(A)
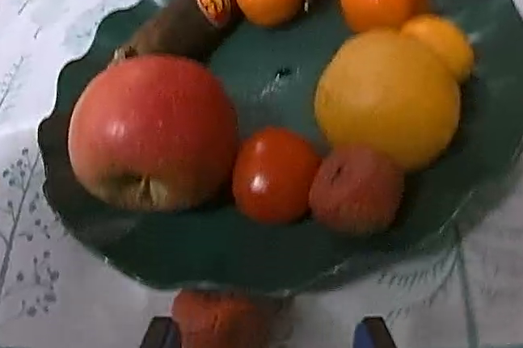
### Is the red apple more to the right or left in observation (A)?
Left

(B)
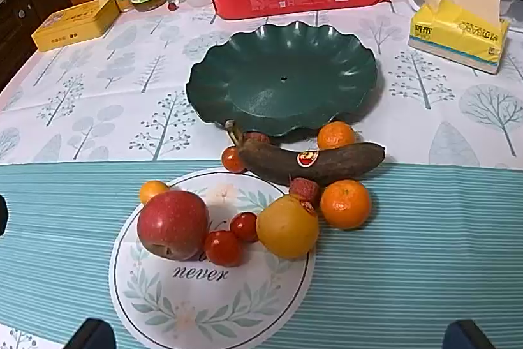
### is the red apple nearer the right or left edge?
Left

